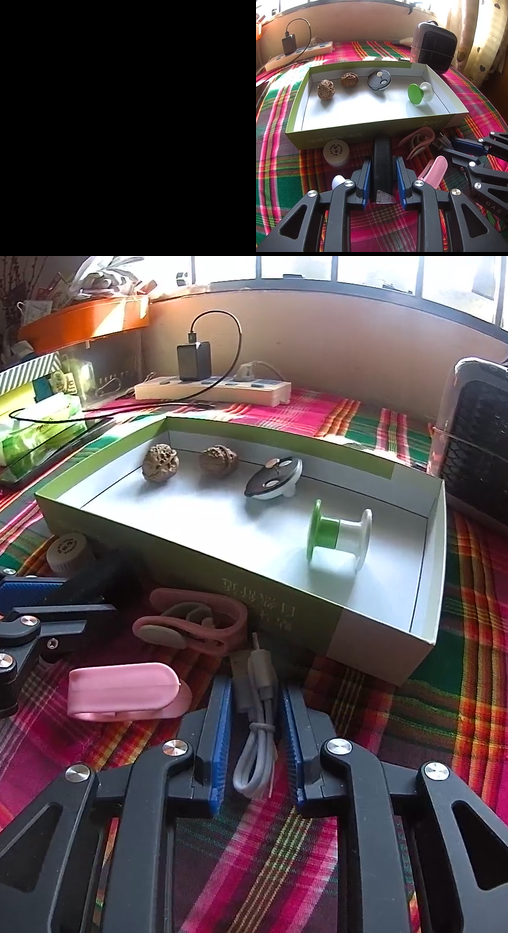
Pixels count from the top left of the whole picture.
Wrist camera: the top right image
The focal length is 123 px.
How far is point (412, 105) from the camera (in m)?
0.192
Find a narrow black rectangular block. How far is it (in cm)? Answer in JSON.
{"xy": [382, 163], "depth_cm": 10.1}
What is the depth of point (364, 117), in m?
0.163
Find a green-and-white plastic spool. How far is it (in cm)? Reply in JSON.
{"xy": [420, 92], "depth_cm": 17.2}
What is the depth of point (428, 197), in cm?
6.2
